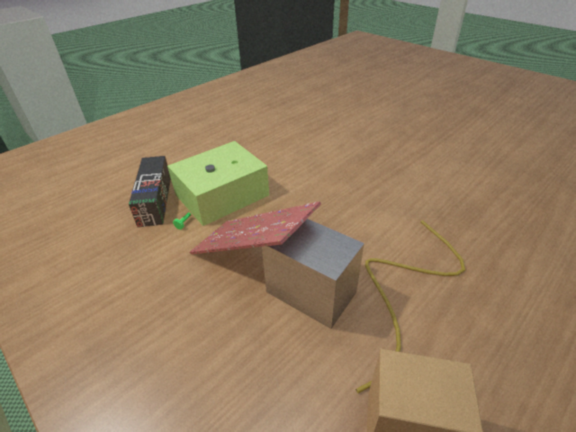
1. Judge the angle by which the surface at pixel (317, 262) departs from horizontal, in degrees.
0
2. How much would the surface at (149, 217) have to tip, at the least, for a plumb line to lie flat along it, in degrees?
0
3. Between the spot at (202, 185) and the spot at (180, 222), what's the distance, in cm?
7.1
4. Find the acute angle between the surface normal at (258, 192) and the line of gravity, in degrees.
90
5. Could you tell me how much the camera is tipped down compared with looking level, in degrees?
41
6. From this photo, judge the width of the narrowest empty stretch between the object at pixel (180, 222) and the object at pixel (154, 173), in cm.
2.1
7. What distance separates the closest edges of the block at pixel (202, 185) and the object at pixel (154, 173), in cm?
1.3
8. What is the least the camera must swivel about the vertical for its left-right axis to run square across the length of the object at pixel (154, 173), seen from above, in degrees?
7
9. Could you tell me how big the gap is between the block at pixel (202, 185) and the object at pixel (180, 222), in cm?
0.5
